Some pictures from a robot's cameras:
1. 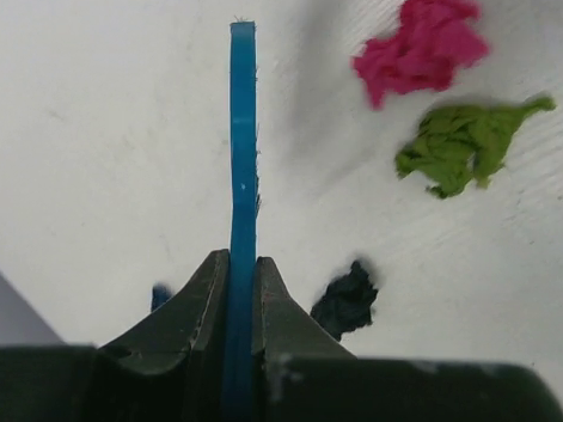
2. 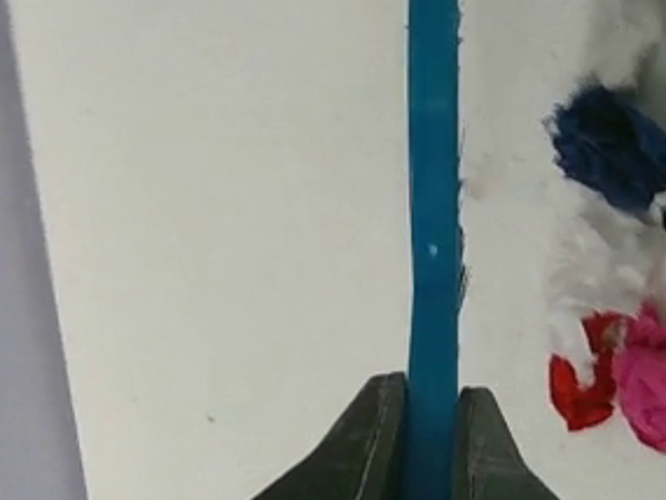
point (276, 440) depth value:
45 cm
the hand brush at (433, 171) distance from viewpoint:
14 cm
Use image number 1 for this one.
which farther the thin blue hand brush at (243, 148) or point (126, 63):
point (126, 63)
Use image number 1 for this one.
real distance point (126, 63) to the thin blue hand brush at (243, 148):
19 cm
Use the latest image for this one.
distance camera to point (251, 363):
44 cm
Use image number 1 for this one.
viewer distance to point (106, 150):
33 cm
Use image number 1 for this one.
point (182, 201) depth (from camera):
32 cm
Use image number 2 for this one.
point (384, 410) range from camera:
12 cm
